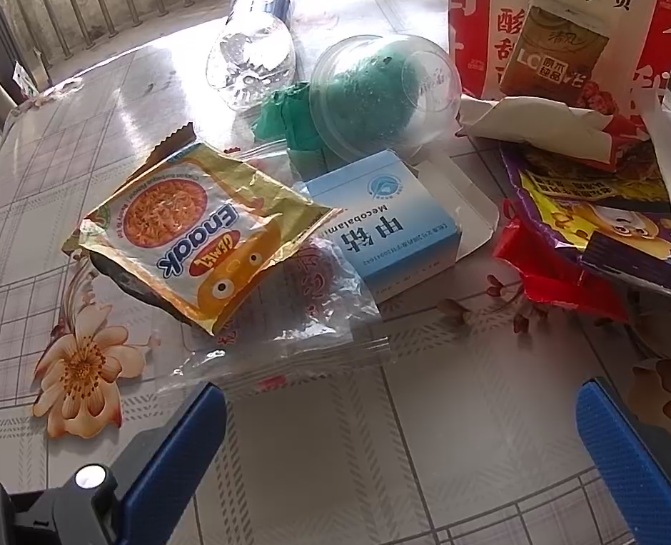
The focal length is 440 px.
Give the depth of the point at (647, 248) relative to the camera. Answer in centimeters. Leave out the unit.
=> 17.0
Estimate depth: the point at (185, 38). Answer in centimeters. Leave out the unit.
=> 45.5
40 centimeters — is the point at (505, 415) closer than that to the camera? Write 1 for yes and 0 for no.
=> 1
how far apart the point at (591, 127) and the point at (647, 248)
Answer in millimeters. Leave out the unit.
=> 86
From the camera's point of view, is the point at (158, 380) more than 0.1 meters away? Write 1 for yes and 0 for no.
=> 1
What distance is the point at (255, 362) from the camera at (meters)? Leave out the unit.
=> 0.173
